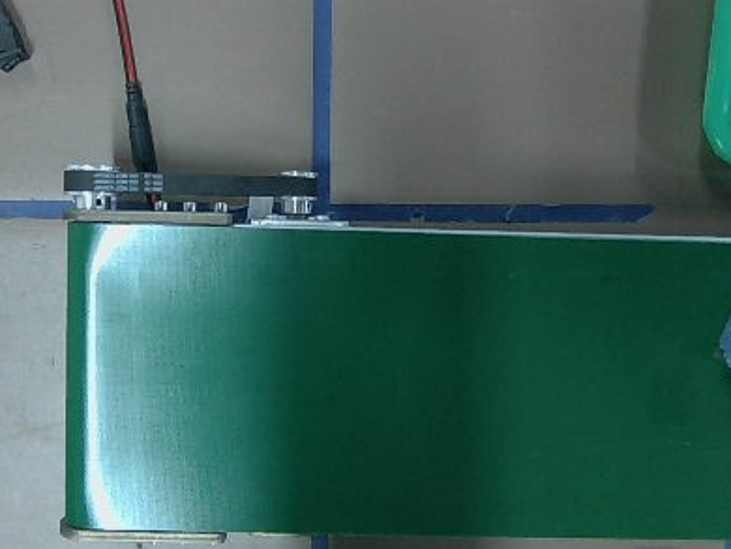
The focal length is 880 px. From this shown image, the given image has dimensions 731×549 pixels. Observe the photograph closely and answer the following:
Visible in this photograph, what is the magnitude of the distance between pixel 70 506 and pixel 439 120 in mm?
274

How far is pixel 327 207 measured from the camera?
0.48 metres

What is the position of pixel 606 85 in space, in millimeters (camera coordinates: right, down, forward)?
(130, -103, 485)

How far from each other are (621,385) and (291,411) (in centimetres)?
15.5

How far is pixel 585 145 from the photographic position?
1.603ft

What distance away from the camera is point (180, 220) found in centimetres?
39.4

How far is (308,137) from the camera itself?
473 mm

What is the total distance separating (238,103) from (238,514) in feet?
0.70

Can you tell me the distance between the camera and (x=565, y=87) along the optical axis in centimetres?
48.3

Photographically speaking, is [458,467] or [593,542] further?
[593,542]

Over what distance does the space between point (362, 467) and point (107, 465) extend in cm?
11.9

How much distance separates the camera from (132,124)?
18.03 inches

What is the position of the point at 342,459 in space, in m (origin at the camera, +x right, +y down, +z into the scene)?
(-0.011, 0.087, 0.413)

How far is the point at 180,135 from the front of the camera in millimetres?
466

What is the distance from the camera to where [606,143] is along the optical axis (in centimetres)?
49.0

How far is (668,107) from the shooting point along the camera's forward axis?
490mm

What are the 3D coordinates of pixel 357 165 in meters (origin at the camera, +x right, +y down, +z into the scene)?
(-0.005, -0.059, 0.478)

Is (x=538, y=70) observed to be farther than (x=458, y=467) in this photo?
Yes

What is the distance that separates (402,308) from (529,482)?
0.343 ft

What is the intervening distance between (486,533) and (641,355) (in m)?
0.11

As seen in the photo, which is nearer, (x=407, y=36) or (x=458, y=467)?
(x=458, y=467)
